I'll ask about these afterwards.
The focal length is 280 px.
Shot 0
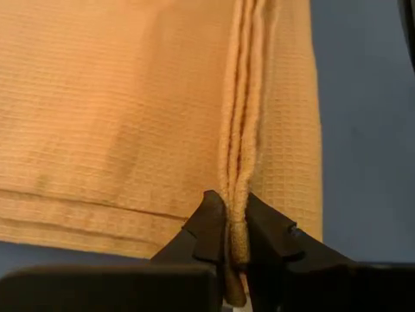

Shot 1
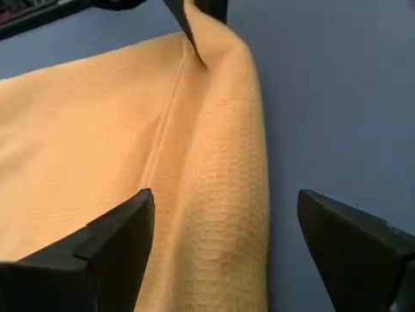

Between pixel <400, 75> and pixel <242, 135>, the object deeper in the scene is pixel <400, 75>.
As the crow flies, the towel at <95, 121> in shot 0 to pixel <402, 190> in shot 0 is 6.3 in.
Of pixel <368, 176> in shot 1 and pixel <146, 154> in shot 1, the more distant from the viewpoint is pixel <146, 154> in shot 1.
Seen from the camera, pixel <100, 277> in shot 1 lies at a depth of 2.4 in.
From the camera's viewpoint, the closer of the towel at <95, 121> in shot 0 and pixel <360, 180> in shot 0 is the towel at <95, 121> in shot 0.
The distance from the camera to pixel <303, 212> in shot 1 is 4.1 in.
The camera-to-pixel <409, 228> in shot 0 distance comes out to 5.7 in.
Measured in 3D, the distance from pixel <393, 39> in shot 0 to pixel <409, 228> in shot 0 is 4.9 in.
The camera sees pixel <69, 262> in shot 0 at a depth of 4.4 in.
